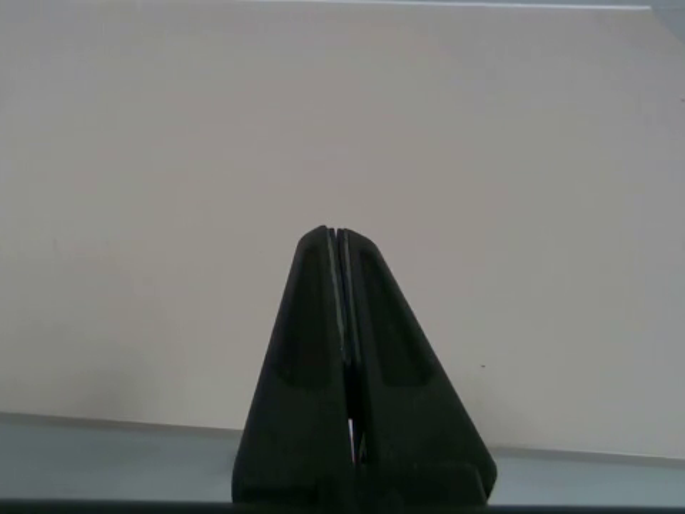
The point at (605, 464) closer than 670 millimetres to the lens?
Yes.
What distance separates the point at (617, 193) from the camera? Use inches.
It's 15.2 inches away.
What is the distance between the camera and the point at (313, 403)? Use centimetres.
The depth is 7.1 centimetres.
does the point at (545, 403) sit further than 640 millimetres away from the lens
No.
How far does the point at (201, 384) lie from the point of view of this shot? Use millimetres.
Roughly 276 millimetres.
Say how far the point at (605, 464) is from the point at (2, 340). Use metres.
About 0.371 metres.
